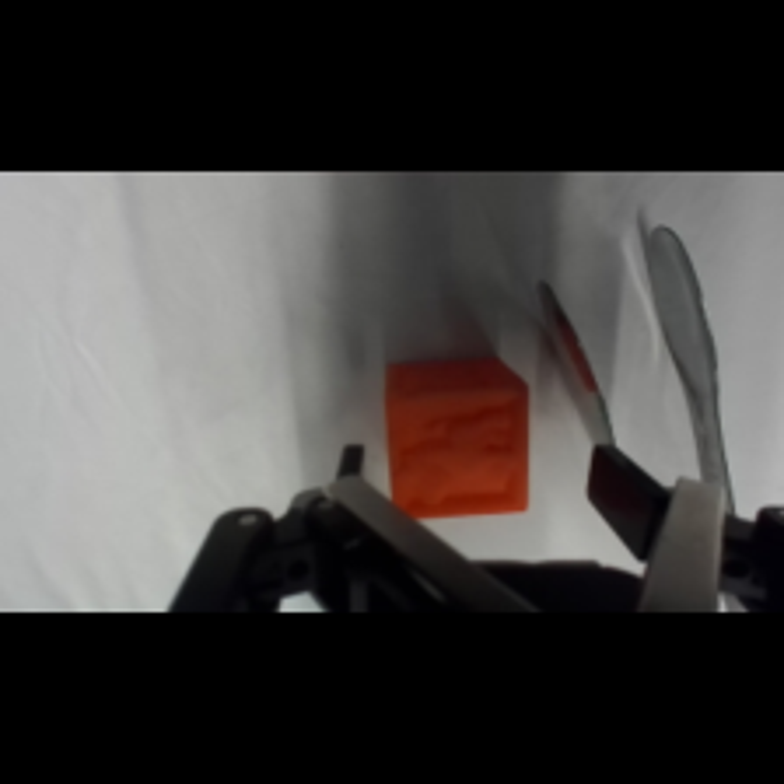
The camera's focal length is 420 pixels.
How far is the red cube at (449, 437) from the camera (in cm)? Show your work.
True size ≈ 5.4 cm
Edges: (390, 437), (526, 437)
Apparent size = 526 - 390 = 136 px
Depth = focal length × true size / apparent size = 420 × 5.4 / 136 = 16.7 cm
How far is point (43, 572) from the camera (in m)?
0.24
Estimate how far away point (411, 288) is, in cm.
20.2
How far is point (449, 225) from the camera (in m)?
0.20
